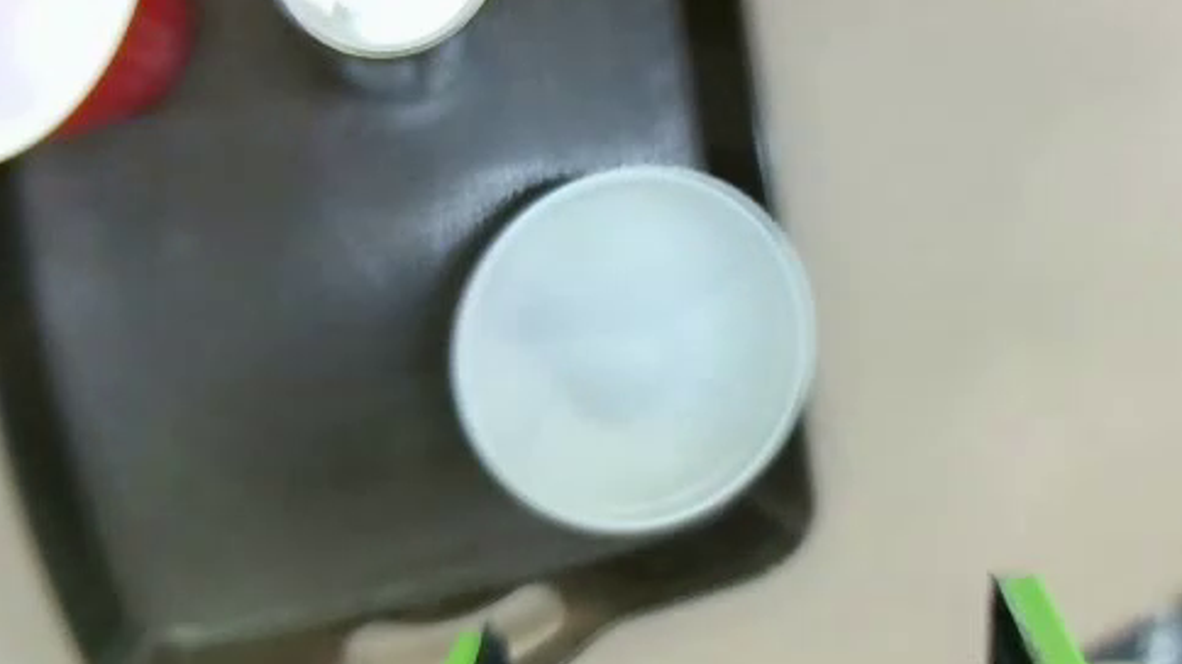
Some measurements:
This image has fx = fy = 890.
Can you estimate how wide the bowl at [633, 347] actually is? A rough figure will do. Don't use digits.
Twelve centimetres.

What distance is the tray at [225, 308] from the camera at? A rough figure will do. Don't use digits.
Twenty-seven centimetres.

